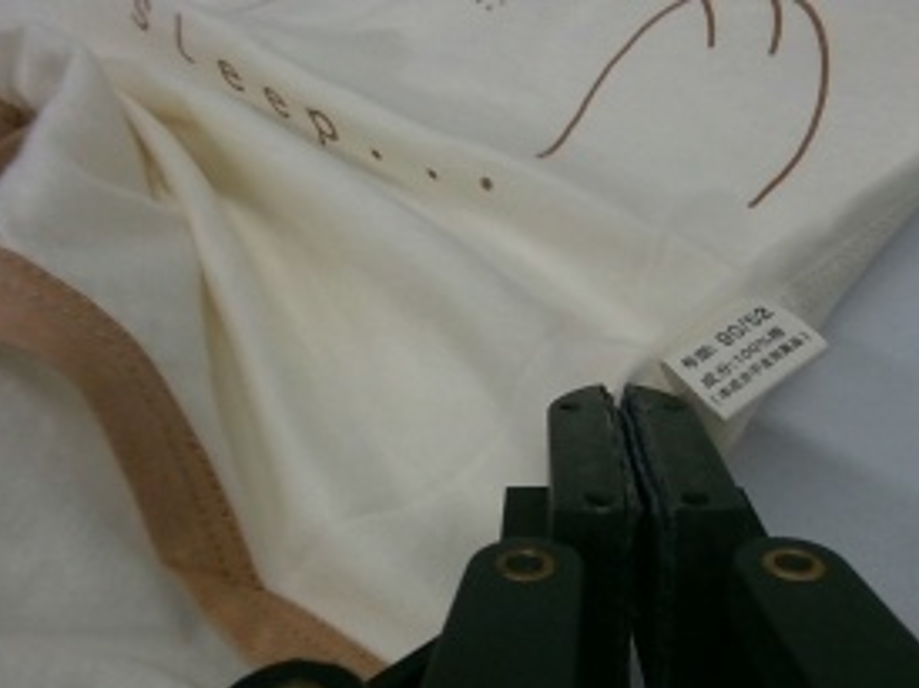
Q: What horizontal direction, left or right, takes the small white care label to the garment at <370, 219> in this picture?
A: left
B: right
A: A
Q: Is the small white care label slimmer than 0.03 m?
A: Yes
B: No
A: A
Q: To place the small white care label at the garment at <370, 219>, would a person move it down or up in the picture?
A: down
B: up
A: B
